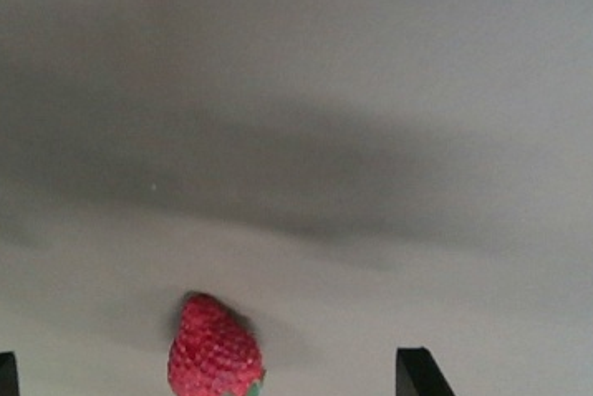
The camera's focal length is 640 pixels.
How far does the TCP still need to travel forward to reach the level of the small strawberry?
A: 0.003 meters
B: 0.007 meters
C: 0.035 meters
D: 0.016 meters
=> C: 0.035 meters
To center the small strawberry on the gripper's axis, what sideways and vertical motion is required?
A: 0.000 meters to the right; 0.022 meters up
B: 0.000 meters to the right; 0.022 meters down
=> B: 0.000 meters to the right; 0.022 meters down
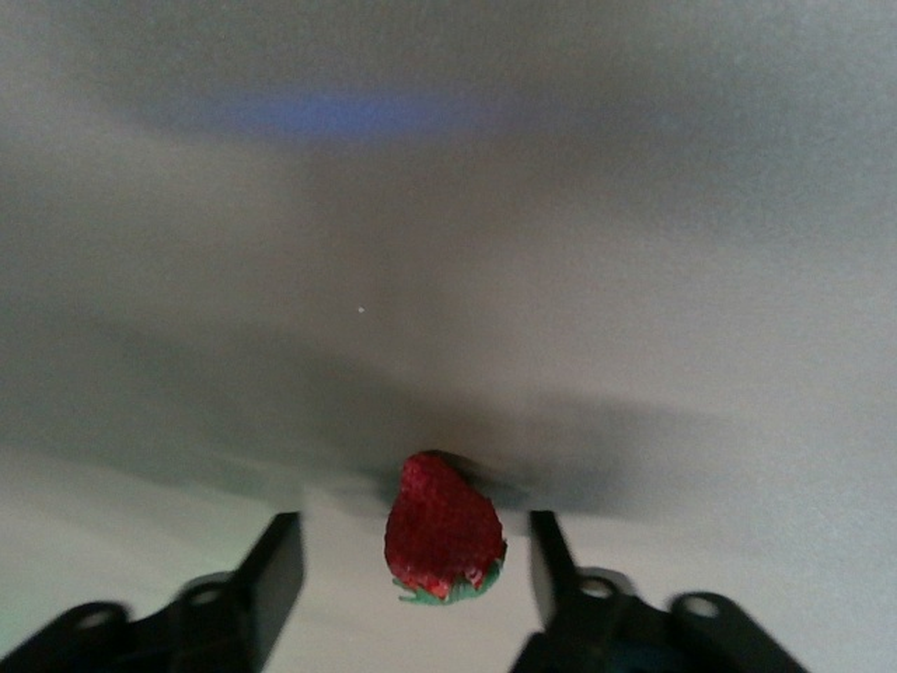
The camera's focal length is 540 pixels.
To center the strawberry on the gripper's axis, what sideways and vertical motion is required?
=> 0.008 meters to the right; 0.013 meters up
